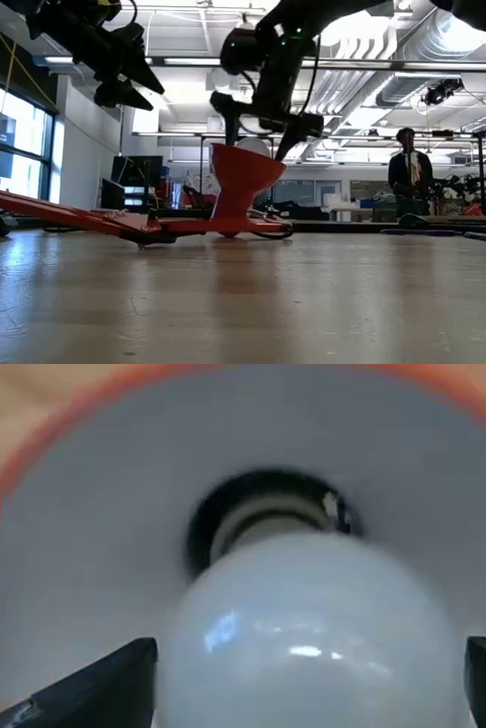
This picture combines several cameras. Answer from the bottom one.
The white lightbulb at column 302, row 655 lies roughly 0.012 metres from the fingertips.
